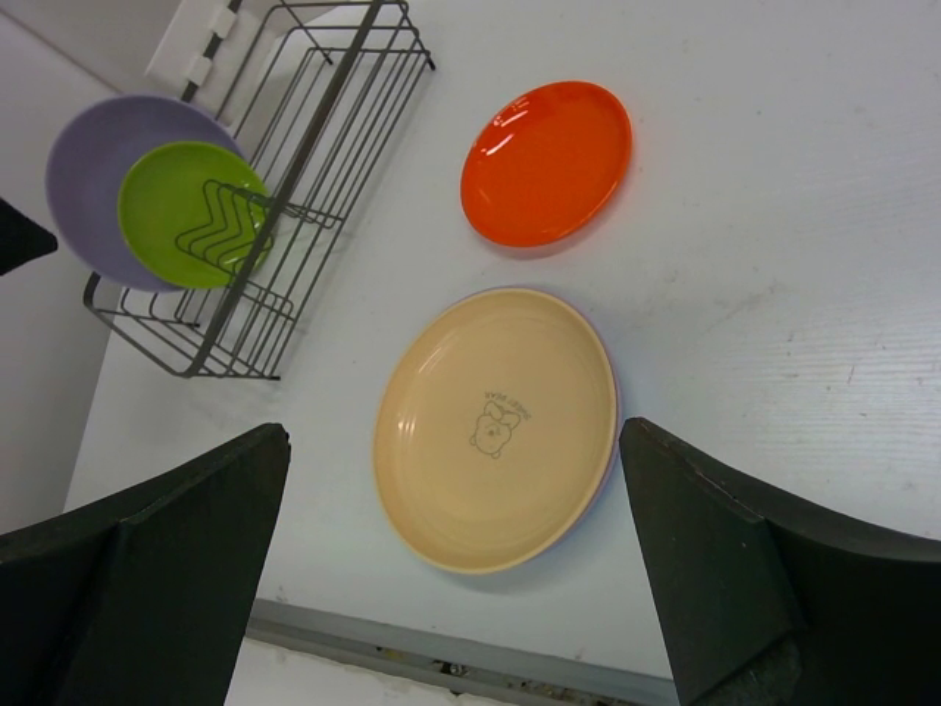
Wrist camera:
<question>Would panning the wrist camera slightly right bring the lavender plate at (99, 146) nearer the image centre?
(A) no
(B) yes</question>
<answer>(A) no</answer>
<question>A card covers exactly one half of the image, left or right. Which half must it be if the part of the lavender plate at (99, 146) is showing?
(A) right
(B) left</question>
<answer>(A) right</answer>
